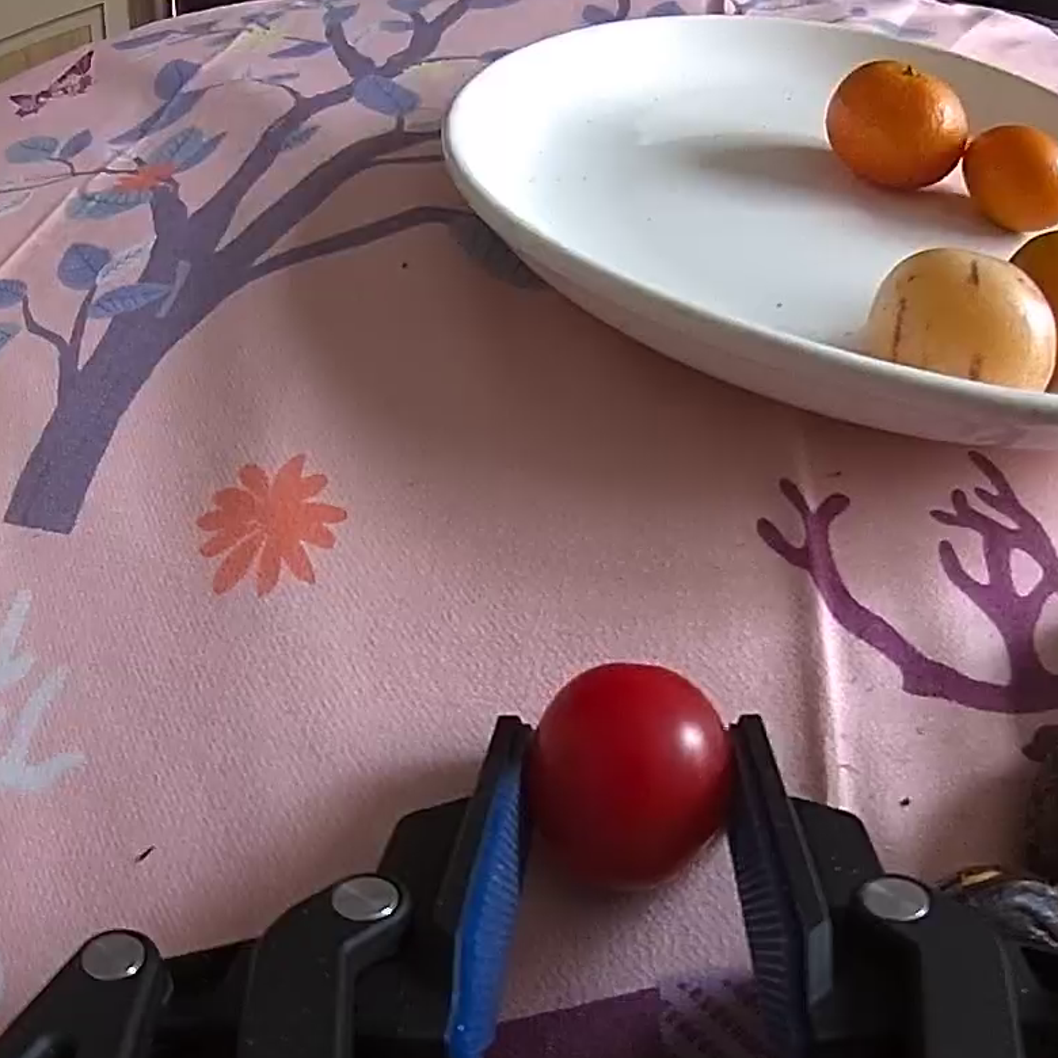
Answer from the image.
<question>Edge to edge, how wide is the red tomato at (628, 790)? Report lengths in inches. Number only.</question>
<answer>1.0</answer>
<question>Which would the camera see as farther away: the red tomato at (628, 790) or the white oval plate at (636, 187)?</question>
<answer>white oval plate</answer>
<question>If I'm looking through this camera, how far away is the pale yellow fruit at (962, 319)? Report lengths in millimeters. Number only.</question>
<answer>146</answer>
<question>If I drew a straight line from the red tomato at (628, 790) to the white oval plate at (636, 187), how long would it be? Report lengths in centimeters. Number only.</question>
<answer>19.3</answer>
